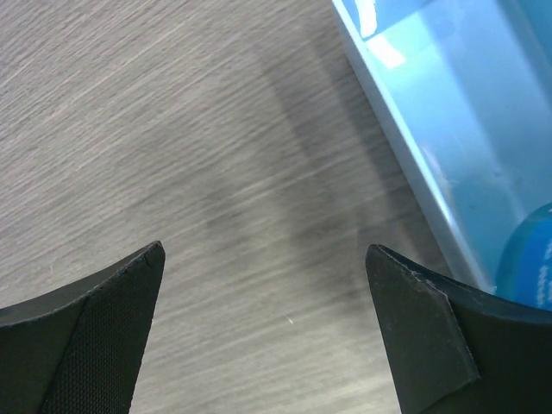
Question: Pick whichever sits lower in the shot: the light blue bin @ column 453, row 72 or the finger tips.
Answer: the finger tips

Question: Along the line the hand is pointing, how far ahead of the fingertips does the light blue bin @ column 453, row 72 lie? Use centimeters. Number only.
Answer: 6.1

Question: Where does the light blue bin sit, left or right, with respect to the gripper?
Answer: right

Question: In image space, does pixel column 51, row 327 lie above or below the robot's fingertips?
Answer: below

